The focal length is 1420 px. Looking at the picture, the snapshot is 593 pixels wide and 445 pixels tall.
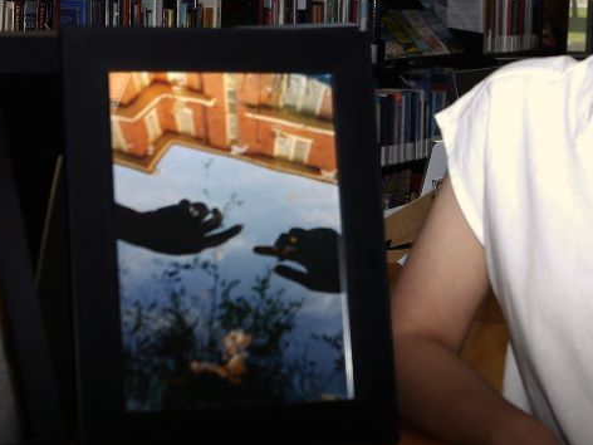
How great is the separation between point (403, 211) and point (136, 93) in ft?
4.75

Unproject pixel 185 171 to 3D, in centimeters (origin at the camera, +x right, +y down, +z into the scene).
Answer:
(-11, -5, 147)

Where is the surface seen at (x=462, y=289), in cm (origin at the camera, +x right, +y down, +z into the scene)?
(21, 9, 180)

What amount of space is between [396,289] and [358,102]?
0.38m

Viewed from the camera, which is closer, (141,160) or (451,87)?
(141,160)

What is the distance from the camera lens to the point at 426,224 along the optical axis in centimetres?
184

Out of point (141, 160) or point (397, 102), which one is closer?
point (141, 160)

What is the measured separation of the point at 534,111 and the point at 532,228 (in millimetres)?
152

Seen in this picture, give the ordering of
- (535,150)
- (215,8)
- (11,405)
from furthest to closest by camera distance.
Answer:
(215,8) → (535,150) → (11,405)

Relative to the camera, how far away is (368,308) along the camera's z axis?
150 cm

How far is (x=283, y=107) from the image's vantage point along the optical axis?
4.95 feet

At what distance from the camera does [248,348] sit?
1469 mm

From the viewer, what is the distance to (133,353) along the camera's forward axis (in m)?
1.42

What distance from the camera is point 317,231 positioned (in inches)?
58.9

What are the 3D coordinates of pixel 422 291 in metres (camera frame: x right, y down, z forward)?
(0.16, 0.09, 1.78)

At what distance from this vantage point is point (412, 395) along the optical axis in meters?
1.59

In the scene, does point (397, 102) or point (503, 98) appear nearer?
point (503, 98)

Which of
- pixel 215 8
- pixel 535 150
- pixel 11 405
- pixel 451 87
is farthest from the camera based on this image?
pixel 215 8

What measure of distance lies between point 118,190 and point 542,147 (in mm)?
551

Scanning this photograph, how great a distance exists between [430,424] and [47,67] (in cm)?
56

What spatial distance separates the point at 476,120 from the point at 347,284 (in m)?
0.39

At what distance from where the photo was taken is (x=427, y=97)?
722 cm

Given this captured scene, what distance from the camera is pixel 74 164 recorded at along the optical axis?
4.65ft
